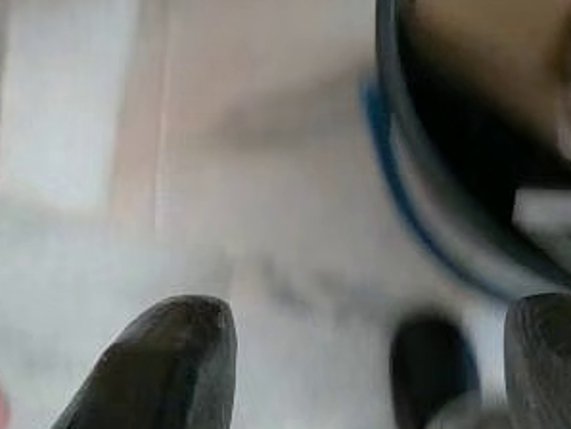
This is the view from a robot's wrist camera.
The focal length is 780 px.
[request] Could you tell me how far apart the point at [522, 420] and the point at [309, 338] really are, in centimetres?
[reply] 54 cm
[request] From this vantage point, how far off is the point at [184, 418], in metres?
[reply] 0.07 m
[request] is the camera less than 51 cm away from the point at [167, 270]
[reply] no
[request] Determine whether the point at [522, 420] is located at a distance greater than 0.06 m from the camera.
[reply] yes
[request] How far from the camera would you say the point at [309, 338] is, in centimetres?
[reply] 63 cm
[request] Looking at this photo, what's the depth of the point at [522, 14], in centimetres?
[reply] 44 cm
